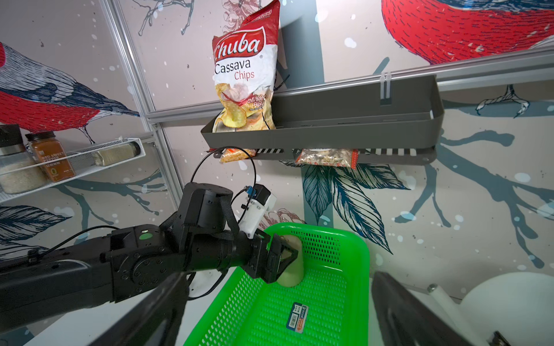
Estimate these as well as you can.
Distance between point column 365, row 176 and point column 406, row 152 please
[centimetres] 19.7
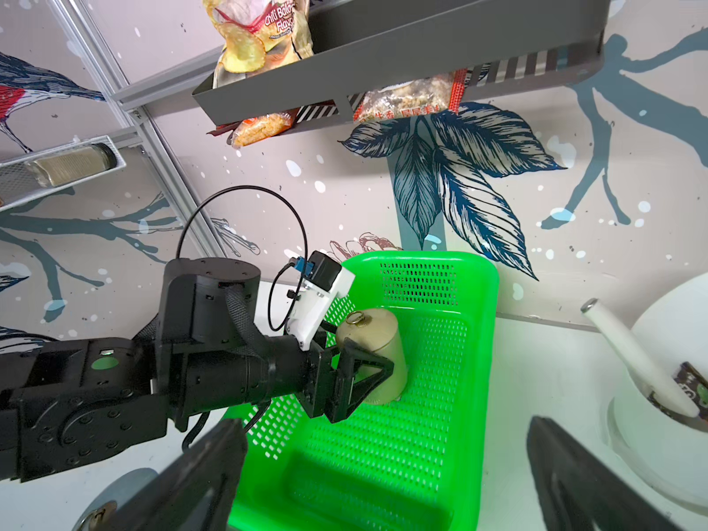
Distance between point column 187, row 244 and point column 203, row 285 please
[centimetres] 63.9
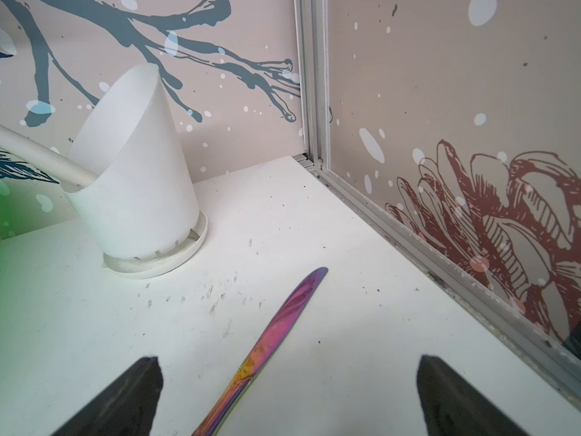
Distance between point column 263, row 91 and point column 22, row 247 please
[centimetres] 42.3
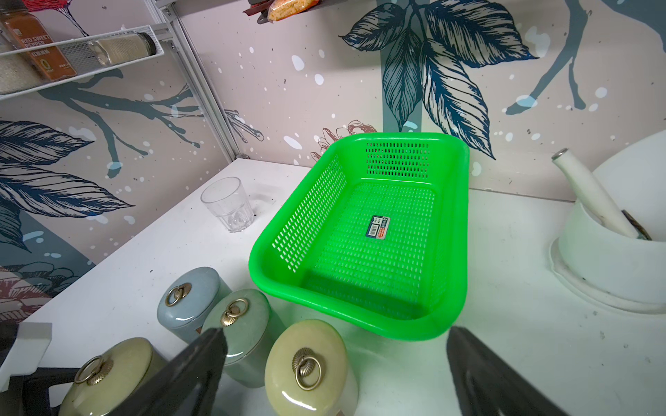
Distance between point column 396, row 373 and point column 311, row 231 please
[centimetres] 23.3
